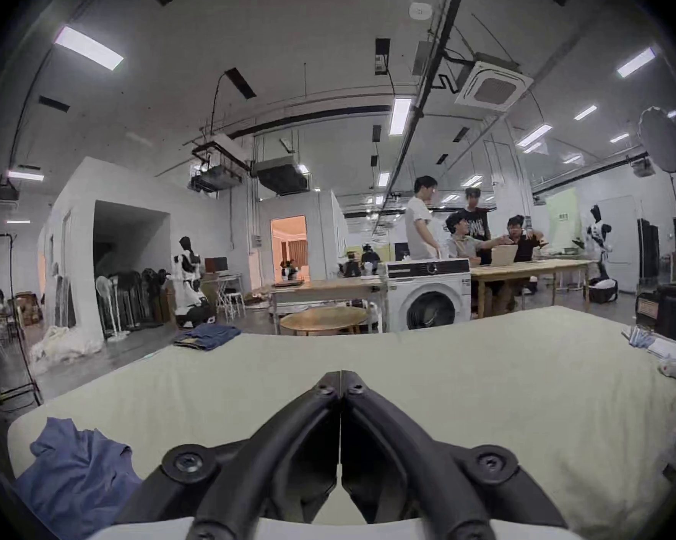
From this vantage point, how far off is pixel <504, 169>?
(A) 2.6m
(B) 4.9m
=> (B)
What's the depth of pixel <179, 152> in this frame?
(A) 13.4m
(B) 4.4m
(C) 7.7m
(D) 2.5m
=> (B)
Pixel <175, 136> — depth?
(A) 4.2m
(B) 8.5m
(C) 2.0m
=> (A)
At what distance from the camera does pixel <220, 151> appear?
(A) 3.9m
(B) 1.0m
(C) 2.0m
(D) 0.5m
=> (A)
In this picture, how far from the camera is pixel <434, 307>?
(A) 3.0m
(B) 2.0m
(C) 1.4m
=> (C)
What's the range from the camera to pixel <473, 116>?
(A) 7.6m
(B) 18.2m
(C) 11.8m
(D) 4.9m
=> (D)
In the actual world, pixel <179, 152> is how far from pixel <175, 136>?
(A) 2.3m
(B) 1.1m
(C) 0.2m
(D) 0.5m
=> (D)
